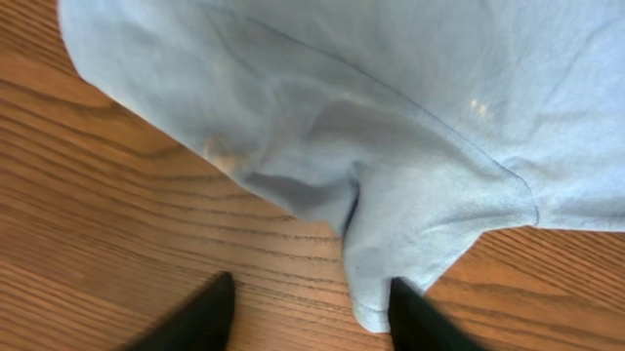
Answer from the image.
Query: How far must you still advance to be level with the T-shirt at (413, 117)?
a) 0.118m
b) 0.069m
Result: b
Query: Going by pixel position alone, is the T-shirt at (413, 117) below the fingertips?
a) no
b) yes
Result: a
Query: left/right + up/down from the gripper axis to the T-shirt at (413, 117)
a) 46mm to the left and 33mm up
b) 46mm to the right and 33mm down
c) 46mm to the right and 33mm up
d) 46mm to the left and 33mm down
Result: c
